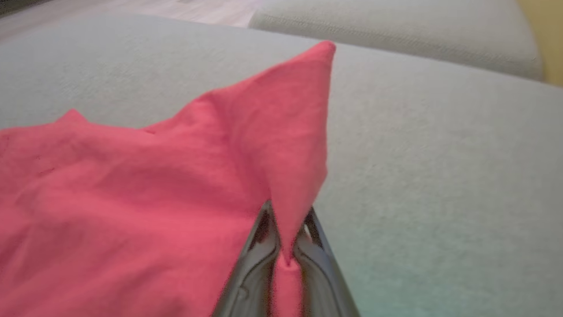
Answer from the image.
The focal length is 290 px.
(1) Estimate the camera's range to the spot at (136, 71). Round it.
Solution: around 29cm
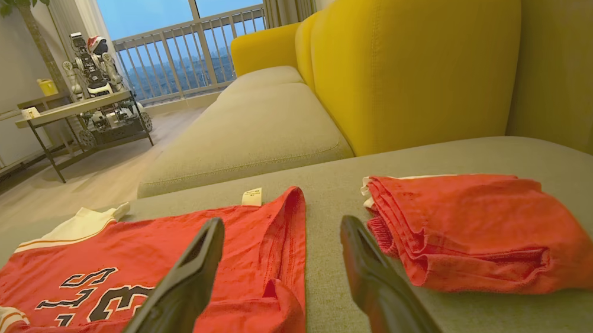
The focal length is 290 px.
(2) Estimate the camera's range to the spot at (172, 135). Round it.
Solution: around 265cm
